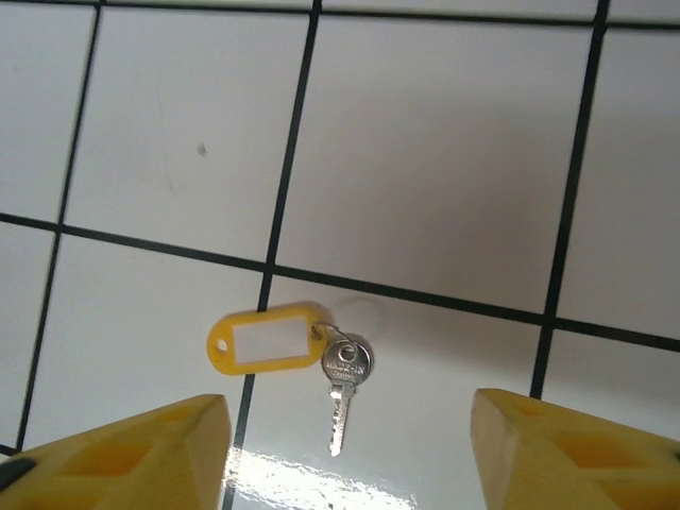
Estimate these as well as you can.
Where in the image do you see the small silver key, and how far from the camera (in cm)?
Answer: [341, 389], 15 cm
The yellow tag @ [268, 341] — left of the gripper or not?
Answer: Yes.
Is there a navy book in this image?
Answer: No.
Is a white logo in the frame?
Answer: No.
